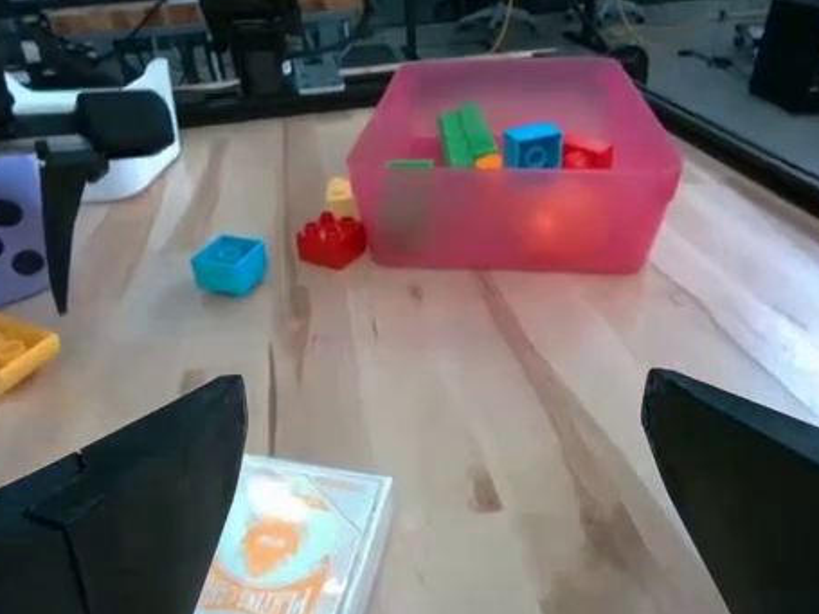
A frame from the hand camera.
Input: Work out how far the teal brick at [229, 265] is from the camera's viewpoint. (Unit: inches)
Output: 13.4
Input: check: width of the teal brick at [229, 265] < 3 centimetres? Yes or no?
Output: no
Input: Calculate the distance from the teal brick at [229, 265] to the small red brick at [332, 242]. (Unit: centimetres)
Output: 6.3
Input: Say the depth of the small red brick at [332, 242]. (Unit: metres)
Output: 0.361
